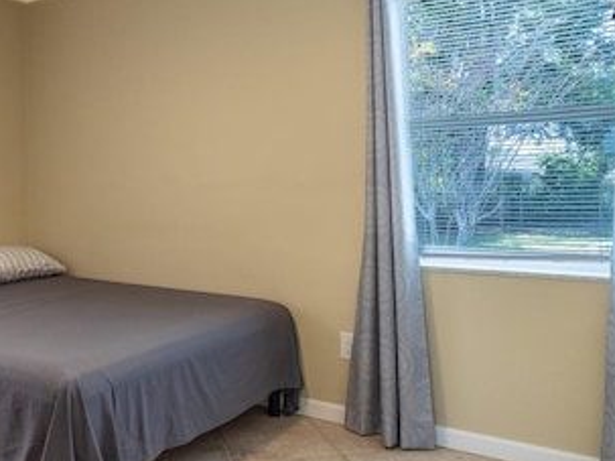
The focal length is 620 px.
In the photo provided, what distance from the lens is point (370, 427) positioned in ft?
9.46

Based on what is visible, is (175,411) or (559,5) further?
(559,5)

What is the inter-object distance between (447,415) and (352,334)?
502 mm

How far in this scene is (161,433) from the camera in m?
2.13

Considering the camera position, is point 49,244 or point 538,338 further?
point 49,244

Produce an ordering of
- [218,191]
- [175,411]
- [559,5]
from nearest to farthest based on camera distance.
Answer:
[175,411]
[559,5]
[218,191]

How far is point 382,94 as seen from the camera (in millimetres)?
2739

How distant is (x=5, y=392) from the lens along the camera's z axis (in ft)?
6.14

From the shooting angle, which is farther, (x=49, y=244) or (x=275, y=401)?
(x=49, y=244)

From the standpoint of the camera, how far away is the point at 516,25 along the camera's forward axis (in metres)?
2.70

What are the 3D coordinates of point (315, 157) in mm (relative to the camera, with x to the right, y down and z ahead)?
(21, -353, 3003)

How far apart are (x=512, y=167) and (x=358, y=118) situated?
2.17 ft

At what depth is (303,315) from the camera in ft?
10.1

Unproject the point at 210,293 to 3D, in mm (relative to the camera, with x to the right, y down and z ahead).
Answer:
(-525, 330, 3236)

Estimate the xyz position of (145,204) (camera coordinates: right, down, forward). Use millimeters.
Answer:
(-947, -153, 3468)

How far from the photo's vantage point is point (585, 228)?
269 cm

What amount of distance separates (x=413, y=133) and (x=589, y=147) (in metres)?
0.66

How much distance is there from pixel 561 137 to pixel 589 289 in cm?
59

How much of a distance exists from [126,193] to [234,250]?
807 mm

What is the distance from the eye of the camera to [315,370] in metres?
3.08

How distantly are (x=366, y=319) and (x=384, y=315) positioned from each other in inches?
3.6

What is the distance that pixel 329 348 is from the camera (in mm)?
3049

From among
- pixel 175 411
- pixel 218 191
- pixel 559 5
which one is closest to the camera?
pixel 175 411
